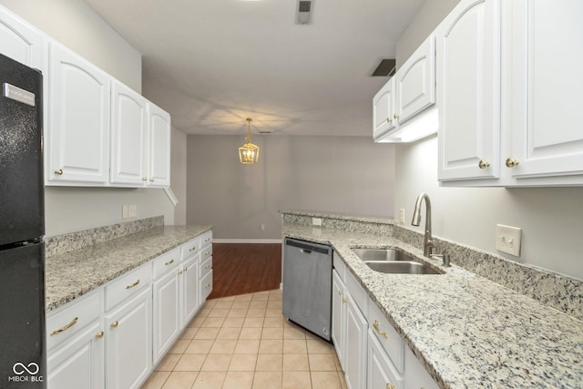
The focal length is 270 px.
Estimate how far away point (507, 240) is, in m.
1.14
